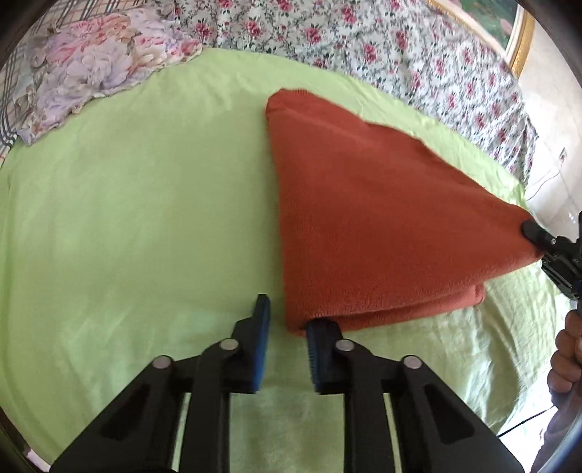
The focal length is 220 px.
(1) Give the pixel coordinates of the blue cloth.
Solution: I can't spot any blue cloth.
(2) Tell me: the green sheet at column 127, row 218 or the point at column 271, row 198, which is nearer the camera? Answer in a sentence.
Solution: The green sheet at column 127, row 218 is in front.
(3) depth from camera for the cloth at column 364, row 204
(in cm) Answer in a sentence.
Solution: It's roughly 15.2 centimetres from the lens.
